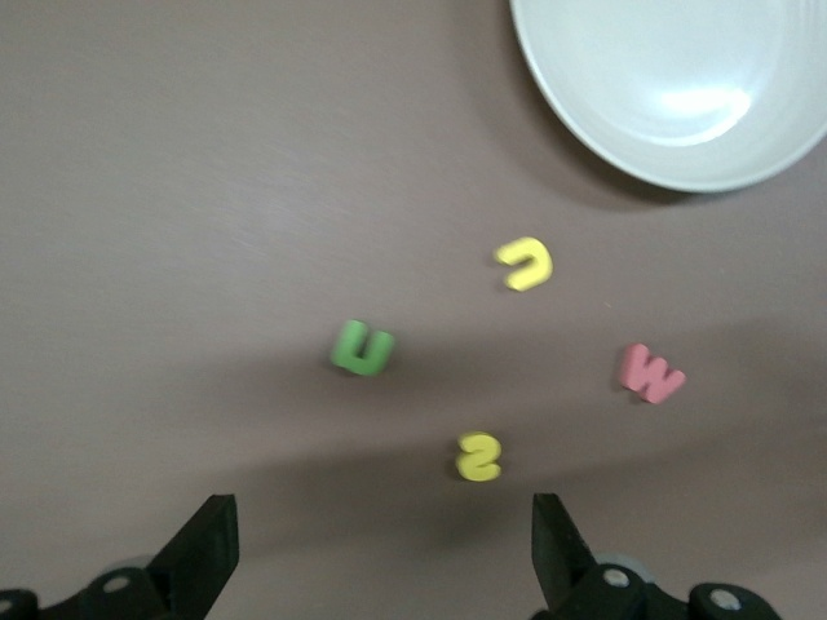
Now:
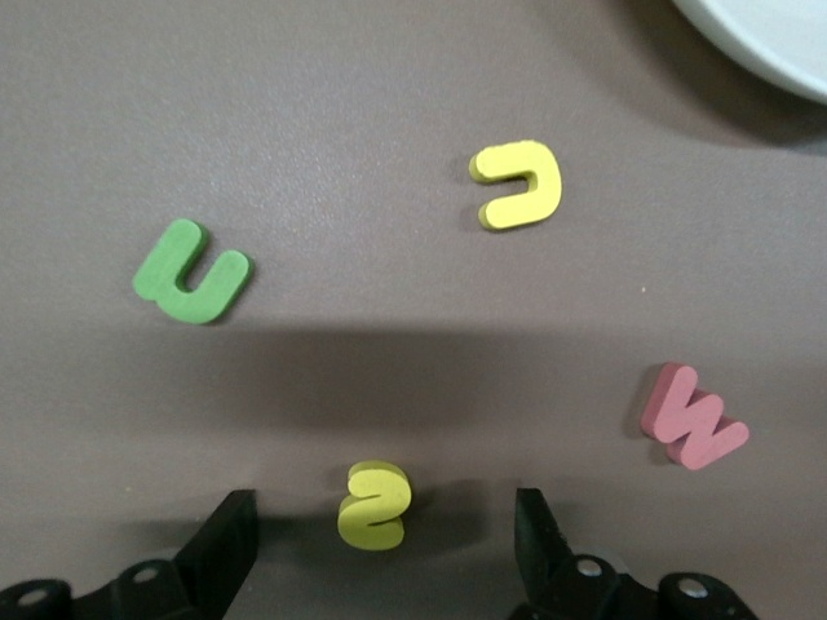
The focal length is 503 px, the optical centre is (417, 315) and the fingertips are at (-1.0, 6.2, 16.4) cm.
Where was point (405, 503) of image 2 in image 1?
[498, 452]
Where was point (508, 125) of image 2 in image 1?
[512, 228]
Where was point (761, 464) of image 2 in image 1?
[697, 393]
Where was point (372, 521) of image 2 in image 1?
[479, 464]
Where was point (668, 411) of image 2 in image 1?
[634, 371]
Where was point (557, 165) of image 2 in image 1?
[547, 250]
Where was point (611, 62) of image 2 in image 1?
[563, 180]
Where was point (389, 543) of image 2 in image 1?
[491, 476]
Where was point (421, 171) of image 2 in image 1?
[469, 265]
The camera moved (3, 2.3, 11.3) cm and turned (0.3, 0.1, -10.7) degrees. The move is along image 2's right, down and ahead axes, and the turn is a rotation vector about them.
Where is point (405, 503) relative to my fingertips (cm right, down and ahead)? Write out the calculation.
In image 1: (498, 452)
Lens distortion: small
With the camera's turn undone = (498, 452) rotated by (-0.3, -0.1, 10.7) degrees = (470, 467)
Disparity in x = 470 - 405 = 65 px
Pixels from centre = 470 - 417 = 53 px
Depth = (focal length * move right - pixels from centre * move ahead) / disparity = (503 * 3 - 53 * 11.3) / 65 = (1509 - 598.9) / 65 = 910.1 / 65 = 14.0 cm
Right of the camera = (x - centre x) * depth / focal length = (405 - 417) * 14.0 / 503 = -0.3 cm
Down from the camera = (y - centre y) * depth / focal length = (503 - 315) * 14.0 / 503 = 5.2 cm
Offset = (right, down, depth) - fingertips = (-0.3, 5.2, 14.0) - (-1.0, 6.2, 16.4) = (0.7, -1.0, -2.4) cm
Between the fingers? maybe
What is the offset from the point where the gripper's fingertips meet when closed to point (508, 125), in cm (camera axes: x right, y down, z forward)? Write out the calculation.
In image 1: (512, 228)
Lens distortion: small
With the camera's turn undone = (512, 228) rotated by (-0.3, -0.1, 10.7) degrees = (525, 250)
Disparity in y = 250 - 125 = 125 px
Pixels from centre = 250 - 315 = -65 px
Depth = (focal length * move down - pixels from centre * move ahead) / disparity = (503 * 2.3 - (-65) * 11.3) / 125 = (1156.9 - (-734.5)) / 125 = 1891.4 / 125 = 15.1 cm
Right of the camera = (x - centre x) * depth / focal length = (508 - 417) * 15.1 / 503 = 2.7 cm
Down from the camera = (y - centre y) * depth / focal length = (125 - 315) * 15.1 / 503 = -5.7 cm
Offset = (right, down, depth) - fingertips = (2.7, -5.7, 15.1) - (-1.0, 6.2, 16.4) = (3.7, -11.9, -1.3) cm
Between the fingers? no
